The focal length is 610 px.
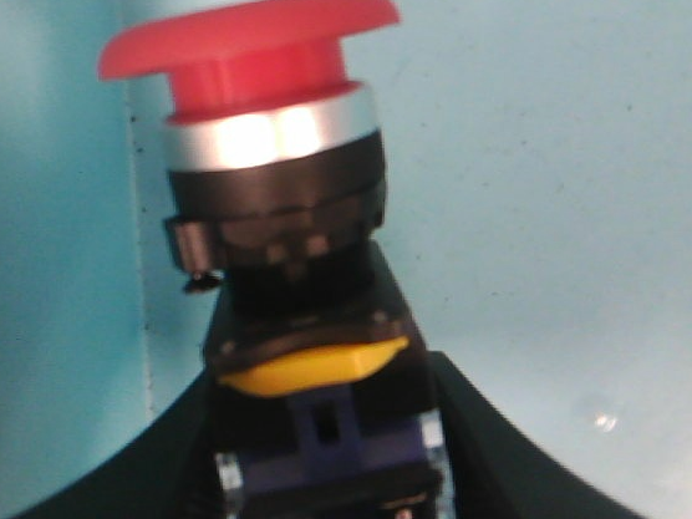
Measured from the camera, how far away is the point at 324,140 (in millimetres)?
77

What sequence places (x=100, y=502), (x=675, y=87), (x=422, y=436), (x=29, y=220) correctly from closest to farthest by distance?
1. (x=100, y=502)
2. (x=422, y=436)
3. (x=29, y=220)
4. (x=675, y=87)

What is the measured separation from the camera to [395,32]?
154 millimetres

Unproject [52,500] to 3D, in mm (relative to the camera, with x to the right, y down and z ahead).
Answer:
(-32, 26, 66)

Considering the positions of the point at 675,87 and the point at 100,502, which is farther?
the point at 675,87

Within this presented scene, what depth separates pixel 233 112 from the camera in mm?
75

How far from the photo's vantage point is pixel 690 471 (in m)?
0.16

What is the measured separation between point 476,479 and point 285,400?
0.086 feet

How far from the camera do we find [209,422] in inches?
3.31

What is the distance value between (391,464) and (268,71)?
0.06 metres

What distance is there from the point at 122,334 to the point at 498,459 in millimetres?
102

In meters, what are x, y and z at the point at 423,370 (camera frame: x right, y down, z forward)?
(0.011, 0.015, 0.085)

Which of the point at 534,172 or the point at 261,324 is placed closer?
the point at 261,324

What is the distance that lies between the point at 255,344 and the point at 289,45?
0.124 ft

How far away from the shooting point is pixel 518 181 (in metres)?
0.16

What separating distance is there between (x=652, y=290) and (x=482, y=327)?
0.04 metres

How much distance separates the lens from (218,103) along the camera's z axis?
0.07 m

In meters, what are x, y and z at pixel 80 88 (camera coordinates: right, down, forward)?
(-0.058, -0.037, 0.133)

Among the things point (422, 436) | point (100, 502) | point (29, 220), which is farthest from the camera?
point (29, 220)

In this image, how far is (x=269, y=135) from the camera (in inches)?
2.94

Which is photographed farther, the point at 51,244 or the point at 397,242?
the point at 397,242

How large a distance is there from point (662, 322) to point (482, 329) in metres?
0.04

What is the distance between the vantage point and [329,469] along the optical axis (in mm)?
85
